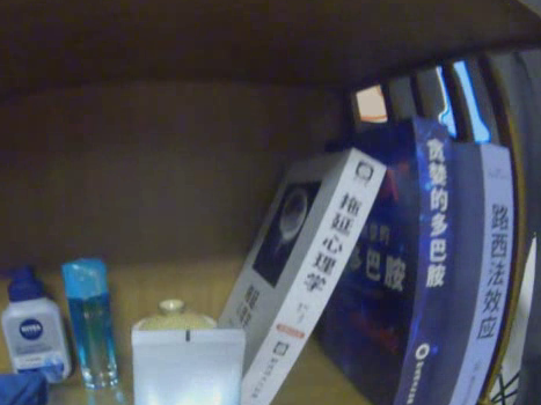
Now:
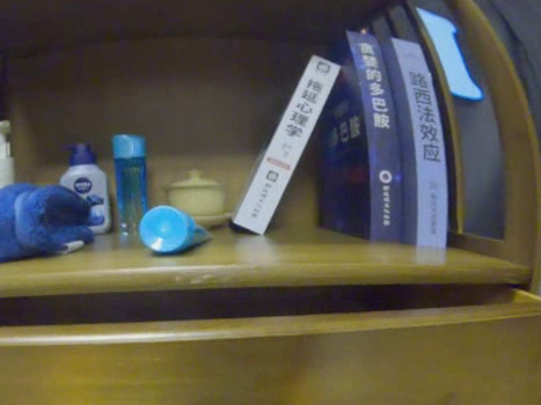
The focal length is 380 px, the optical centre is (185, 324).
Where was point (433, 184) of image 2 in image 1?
[478, 365]
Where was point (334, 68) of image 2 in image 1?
[378, 172]
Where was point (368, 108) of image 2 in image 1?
[424, 255]
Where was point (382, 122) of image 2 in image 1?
[436, 277]
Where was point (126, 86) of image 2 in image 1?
[75, 162]
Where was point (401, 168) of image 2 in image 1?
[443, 337]
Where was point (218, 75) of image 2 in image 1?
[197, 142]
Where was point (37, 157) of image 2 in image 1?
out of view
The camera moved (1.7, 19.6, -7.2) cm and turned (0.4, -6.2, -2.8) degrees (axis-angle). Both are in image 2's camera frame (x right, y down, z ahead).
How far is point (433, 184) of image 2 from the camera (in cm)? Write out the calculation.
Match in image 1: (478, 365)
Lens distortion: too large to triangulate
Depth ~ 27.1 cm
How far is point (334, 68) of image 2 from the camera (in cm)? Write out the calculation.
Match in image 1: (378, 172)
Lens distortion: too large to triangulate
Depth ~ 29.7 cm
